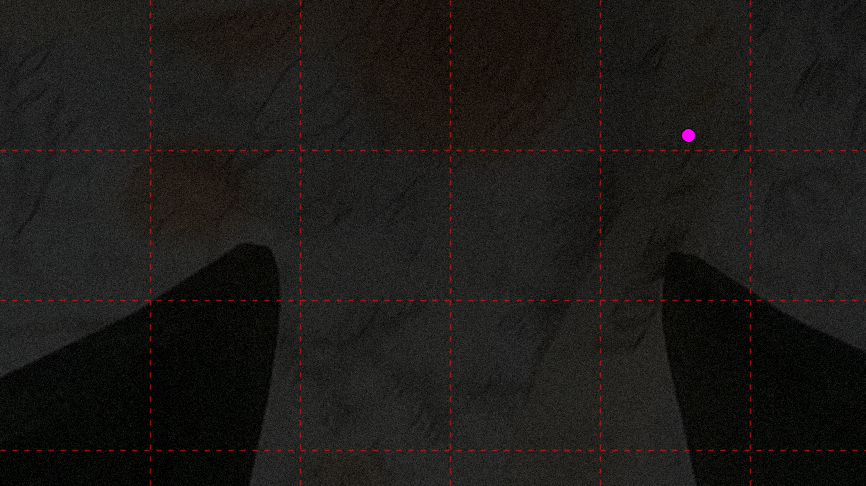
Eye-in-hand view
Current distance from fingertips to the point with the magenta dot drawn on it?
approximately 1.8 inches
